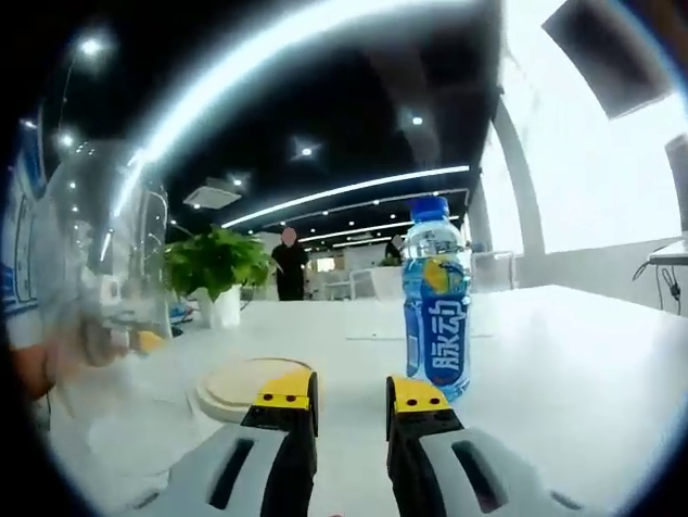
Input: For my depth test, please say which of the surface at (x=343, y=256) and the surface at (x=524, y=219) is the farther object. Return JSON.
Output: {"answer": "surface at (x=343, y=256)"}
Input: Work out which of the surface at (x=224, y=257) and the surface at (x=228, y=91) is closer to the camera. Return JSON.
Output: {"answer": "surface at (x=224, y=257)"}
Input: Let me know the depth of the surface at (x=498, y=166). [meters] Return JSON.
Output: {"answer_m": 2.39}
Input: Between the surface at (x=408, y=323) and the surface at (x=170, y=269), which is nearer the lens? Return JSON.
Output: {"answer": "surface at (x=408, y=323)"}
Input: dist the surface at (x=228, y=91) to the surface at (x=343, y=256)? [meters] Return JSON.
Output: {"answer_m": 4.03}
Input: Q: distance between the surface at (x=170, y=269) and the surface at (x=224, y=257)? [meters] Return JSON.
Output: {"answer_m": 0.16}
